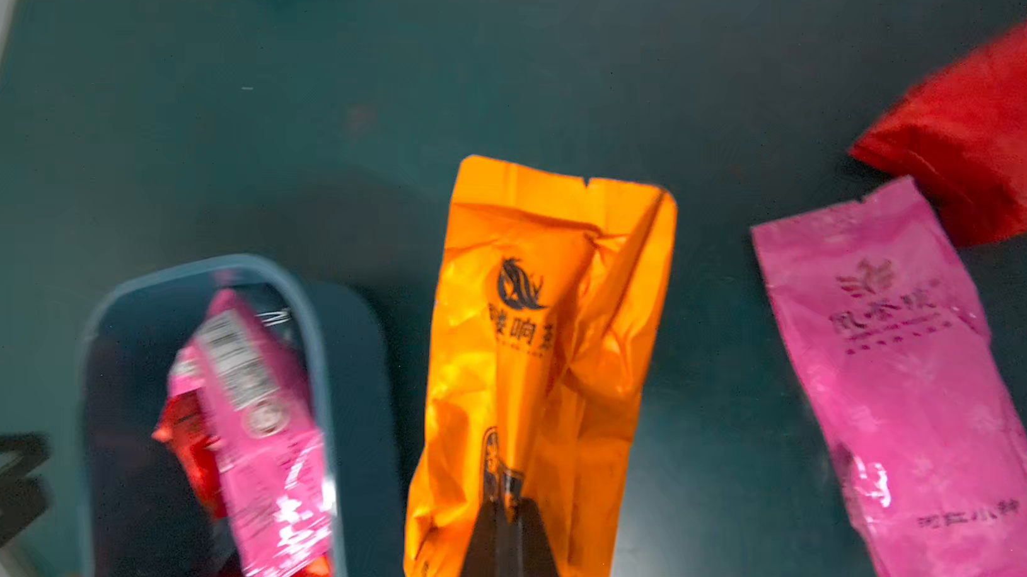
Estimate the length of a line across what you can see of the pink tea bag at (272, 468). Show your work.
Actual size ≈ 12.1 cm
Opposite edges: (208, 310), (310, 561)
Size in pixels = √((310 - 208)² + (561 - 310)²) = 271 px
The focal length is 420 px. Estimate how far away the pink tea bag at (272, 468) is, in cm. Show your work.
Depth = focal length · actual size / size in pixels = 420 · 12.1 / 271 = 18.8 cm
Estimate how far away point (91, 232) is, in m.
0.344
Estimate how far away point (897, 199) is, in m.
0.151
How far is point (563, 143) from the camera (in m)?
0.213
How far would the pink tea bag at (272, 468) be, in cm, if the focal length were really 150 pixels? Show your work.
Depth = focal length · actual size / size in pixels = 150 · 12.1 / 271 = 6.7 cm
